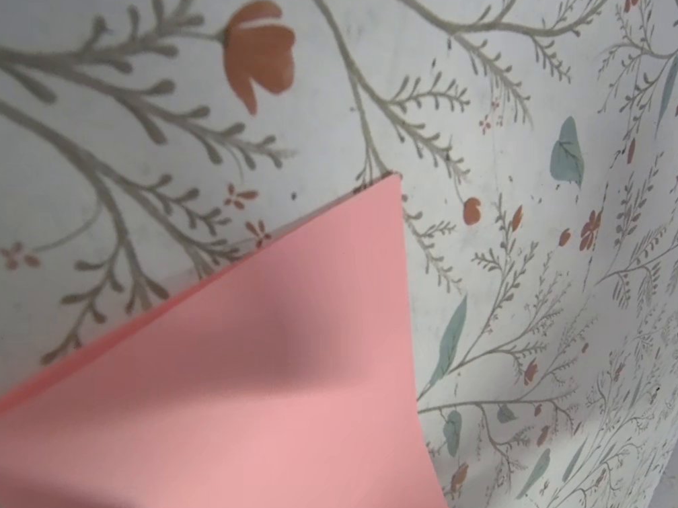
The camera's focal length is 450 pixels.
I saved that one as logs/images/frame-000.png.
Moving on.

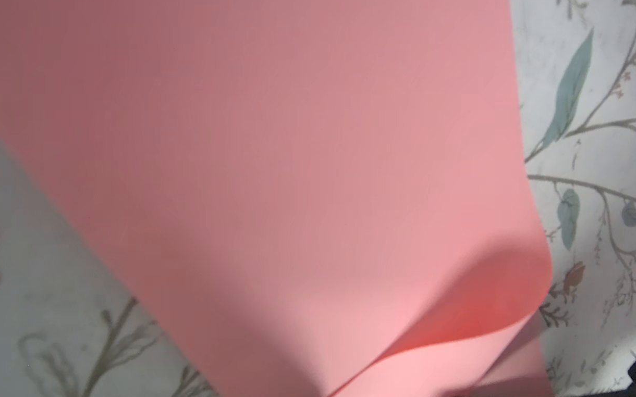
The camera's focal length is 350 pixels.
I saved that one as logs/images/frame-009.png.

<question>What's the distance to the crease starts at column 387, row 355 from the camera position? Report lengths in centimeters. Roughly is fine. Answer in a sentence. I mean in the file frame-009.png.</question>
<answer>In camera coordinates, the crease starts at column 387, row 355 have a depth of 10 centimeters.</answer>
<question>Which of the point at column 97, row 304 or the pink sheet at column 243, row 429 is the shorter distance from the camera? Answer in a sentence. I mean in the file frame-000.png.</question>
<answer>Depth-wise, of the point at column 97, row 304 and the pink sheet at column 243, row 429, the nearer is the point at column 97, row 304.</answer>
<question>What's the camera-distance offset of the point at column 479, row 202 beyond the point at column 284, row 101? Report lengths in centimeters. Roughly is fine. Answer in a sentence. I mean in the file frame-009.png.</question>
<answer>Subtracting the depth of the point at column 284, row 101 from that of the point at column 479, row 202 gives 3 centimeters.</answer>
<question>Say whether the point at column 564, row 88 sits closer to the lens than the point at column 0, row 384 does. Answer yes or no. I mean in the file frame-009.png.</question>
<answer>no</answer>
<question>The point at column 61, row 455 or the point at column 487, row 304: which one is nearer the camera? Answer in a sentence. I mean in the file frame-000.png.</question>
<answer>Of the two, the point at column 61, row 455 and the point at column 487, row 304, the one nearest the camera is the point at column 61, row 455.</answer>
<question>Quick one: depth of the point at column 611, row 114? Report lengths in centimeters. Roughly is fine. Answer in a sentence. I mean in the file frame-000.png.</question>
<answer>The point at column 611, row 114 has a depth from the camera of 19 centimeters.</answer>
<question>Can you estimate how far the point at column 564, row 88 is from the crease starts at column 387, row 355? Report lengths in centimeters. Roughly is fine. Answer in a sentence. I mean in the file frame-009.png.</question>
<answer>As the crow flies, the crease starts at column 387, row 355 to the point at column 564, row 88 is 9 centimeters.</answer>
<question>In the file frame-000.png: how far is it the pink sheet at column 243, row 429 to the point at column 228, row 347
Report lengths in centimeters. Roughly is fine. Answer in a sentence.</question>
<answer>The Euclidean distance from the pink sheet at column 243, row 429 to the point at column 228, row 347 measures 2 centimeters.</answer>
